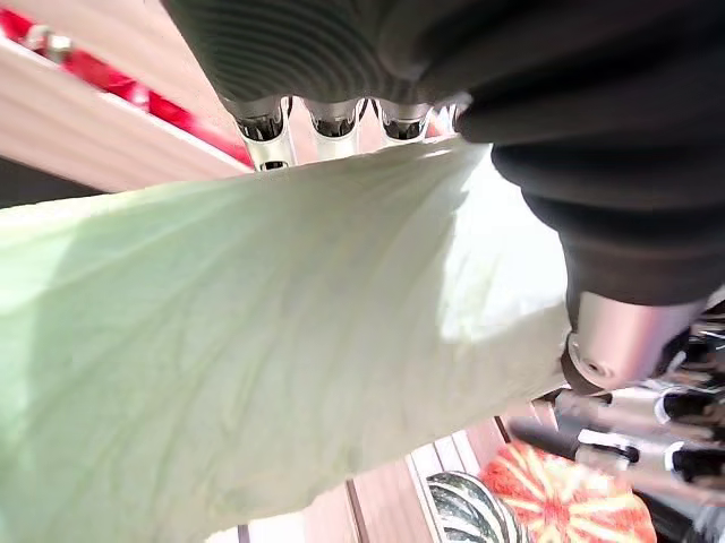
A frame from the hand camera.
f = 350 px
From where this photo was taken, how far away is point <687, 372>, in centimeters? approximately 12.7 cm
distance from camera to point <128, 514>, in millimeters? approximately 93 mm
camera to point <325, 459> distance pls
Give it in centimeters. approximately 10.7 cm
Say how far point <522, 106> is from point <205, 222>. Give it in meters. approximately 0.093 m
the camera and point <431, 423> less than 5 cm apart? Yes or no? no
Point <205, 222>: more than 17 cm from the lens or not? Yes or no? no
